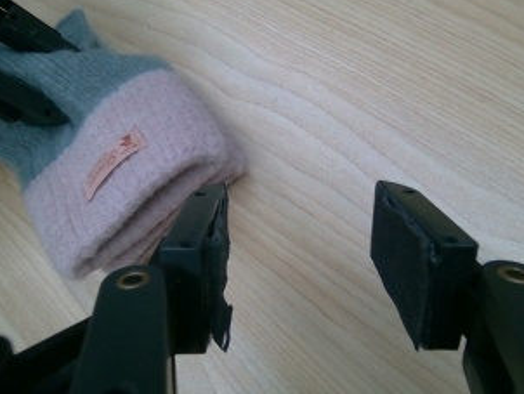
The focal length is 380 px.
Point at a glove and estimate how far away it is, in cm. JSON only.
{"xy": [110, 169], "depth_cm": 14.2}
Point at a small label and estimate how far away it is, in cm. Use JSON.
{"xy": [131, 143], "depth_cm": 14.4}
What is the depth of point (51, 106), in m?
0.162
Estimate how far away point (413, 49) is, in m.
0.190
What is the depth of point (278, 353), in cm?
14.8
